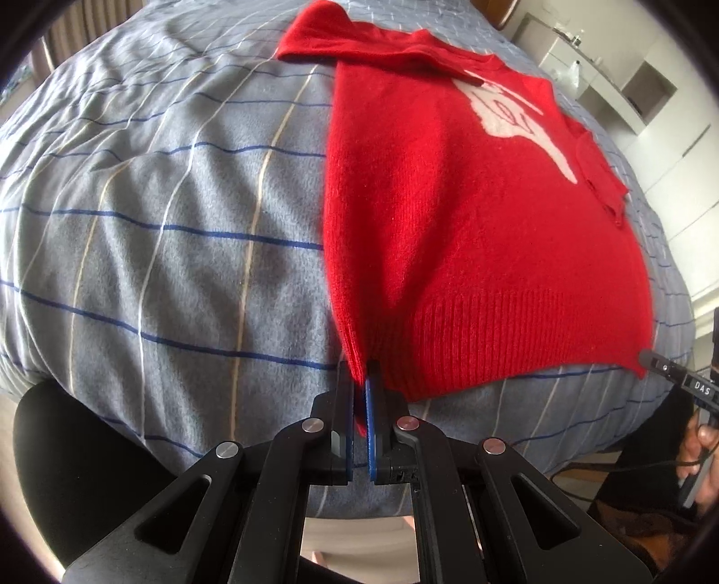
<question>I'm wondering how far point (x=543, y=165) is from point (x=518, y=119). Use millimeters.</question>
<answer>Approx. 82 mm</answer>
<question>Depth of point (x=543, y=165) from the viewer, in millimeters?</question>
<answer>Approx. 163 mm</answer>
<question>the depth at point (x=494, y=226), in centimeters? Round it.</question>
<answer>Approx. 13 cm</answer>
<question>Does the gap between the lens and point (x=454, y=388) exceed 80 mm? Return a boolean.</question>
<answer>True</answer>
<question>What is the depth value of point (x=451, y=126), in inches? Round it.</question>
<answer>Approx. 6 in</answer>
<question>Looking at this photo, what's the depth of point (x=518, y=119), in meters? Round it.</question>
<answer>Approx. 0.20 m</answer>
